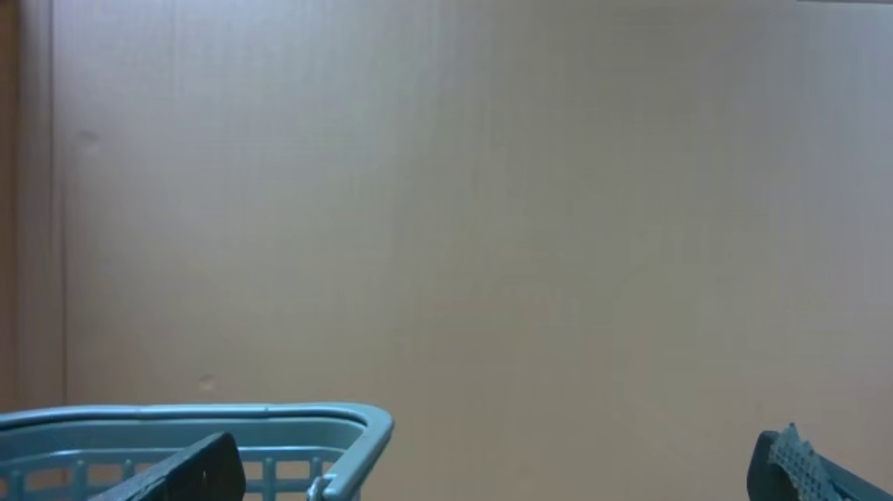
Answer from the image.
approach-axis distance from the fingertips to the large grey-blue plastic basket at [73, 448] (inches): 8
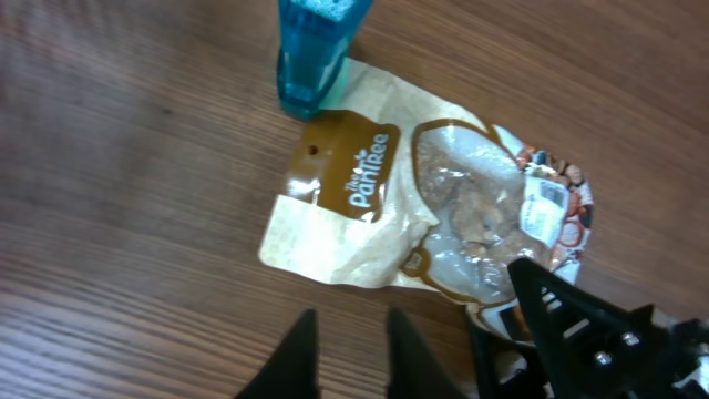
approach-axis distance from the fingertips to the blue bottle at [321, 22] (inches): 3
